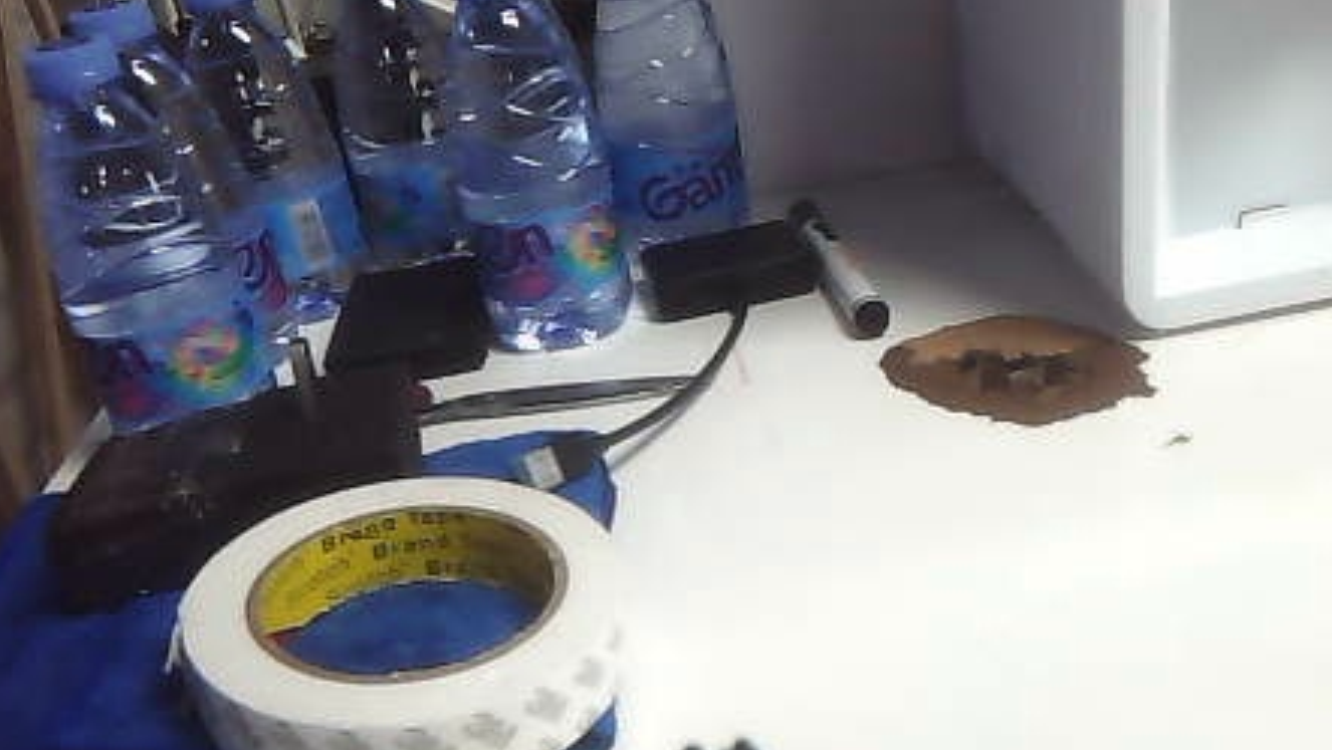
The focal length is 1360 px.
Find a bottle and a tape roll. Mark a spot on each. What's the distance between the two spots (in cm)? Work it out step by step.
Bottle: at (670, 115), depth ~ 65.4 cm
Tape roll: at (429, 733), depth ~ 33.2 cm
Difference across the image ~ 23.4 cm
Depth difference = 65.4 - 33.2 = 32.2 cm
Straight-line distance = sqrt(difference across the image**2 + depth difference**2) = sqrt(23.4**2 + 32.2**2) = 39.8 cm
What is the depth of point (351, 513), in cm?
41.4
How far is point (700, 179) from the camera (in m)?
0.661
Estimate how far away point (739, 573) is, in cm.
43.7
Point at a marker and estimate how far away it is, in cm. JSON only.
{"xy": [851, 293], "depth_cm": 58.0}
